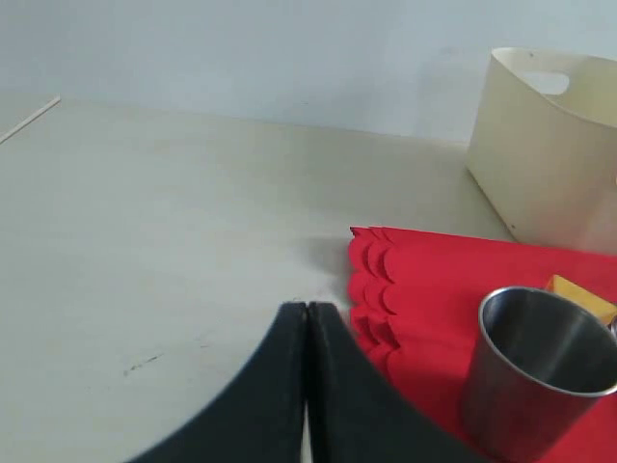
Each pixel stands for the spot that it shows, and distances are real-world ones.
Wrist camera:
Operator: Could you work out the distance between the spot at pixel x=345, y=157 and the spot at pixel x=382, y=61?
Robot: 14.4cm.
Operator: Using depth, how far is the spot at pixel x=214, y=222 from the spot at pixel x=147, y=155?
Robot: 16.5cm.
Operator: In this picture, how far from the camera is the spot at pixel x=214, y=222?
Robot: 46.4cm.
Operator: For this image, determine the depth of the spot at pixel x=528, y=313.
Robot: 28.7cm.
